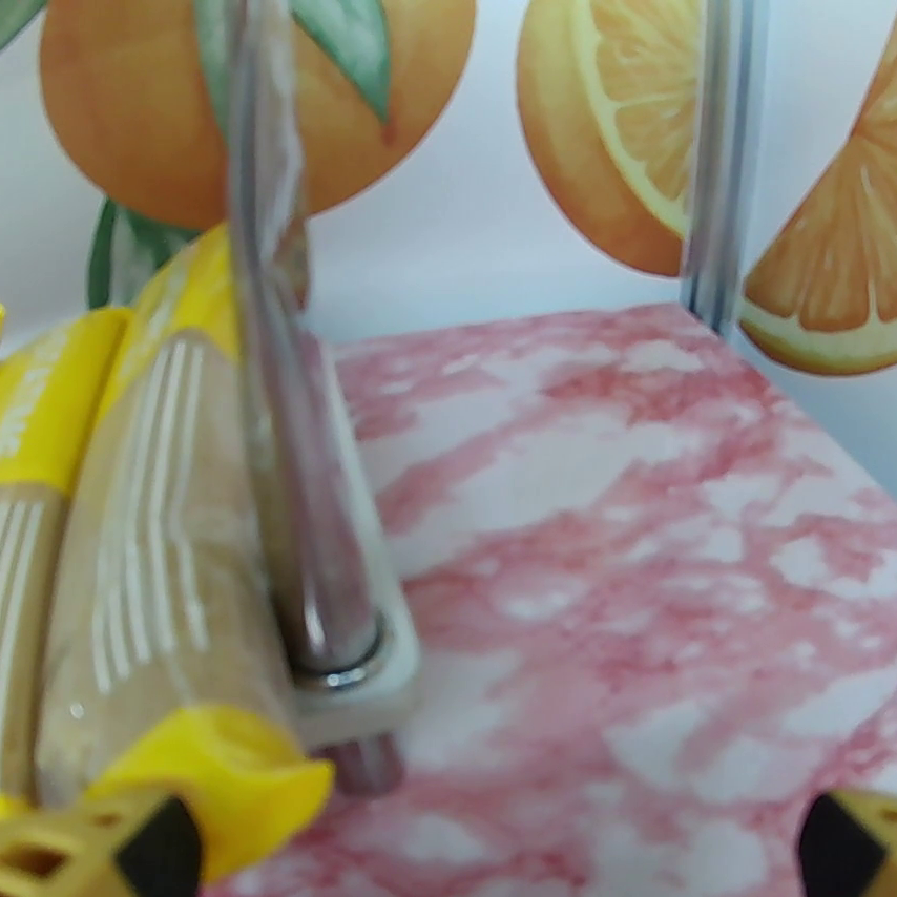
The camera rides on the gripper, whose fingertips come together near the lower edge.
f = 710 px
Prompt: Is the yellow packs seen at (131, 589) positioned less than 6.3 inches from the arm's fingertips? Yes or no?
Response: Yes.

